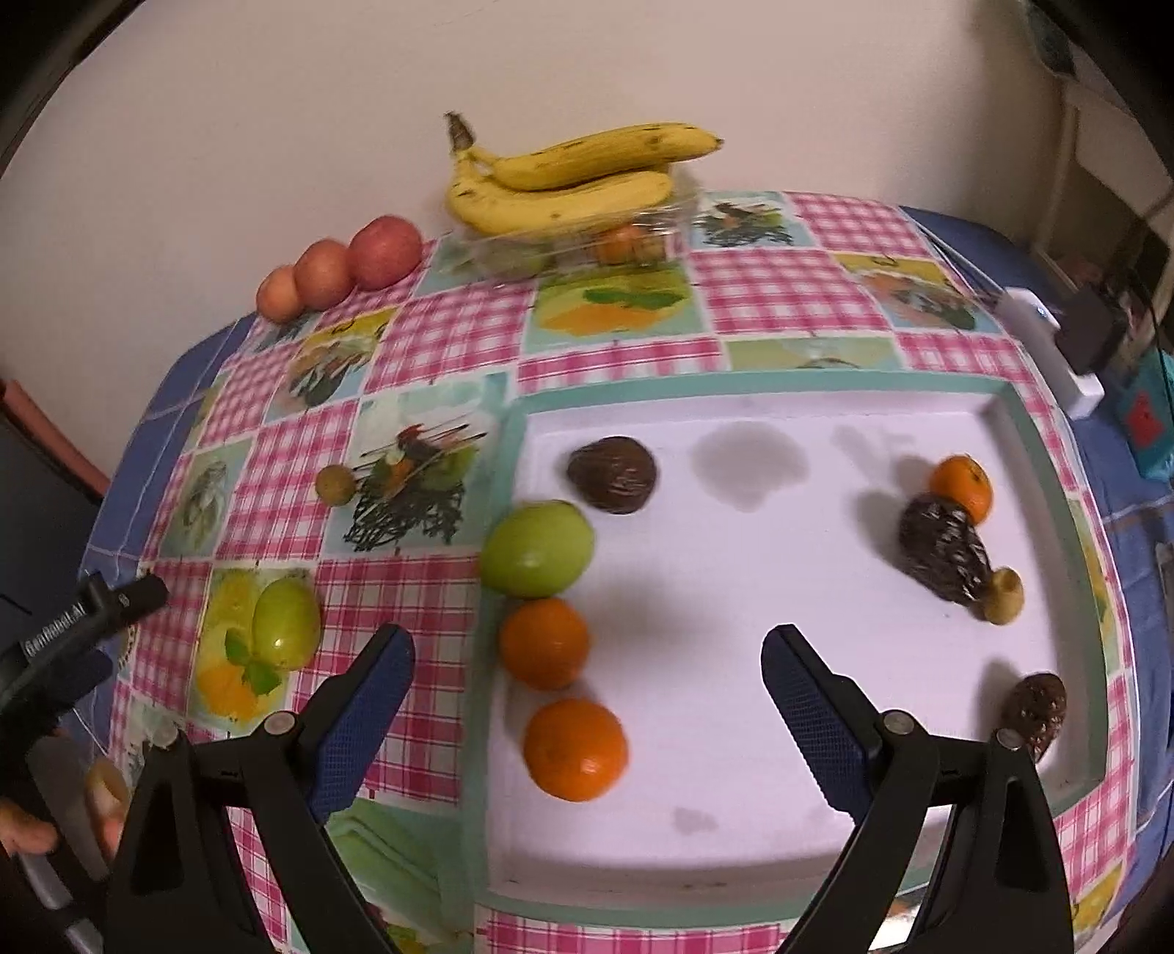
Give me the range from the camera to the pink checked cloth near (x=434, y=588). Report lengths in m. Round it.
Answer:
~0.20 meters
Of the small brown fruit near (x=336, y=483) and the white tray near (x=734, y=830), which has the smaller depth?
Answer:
The white tray
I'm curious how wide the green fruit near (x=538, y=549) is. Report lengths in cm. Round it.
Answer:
~4 centimeters
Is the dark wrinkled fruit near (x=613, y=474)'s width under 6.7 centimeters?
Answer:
Yes
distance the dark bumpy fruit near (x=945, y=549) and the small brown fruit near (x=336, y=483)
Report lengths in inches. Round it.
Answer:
~12 inches
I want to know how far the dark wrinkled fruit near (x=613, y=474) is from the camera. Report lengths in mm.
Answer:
~179 millimeters
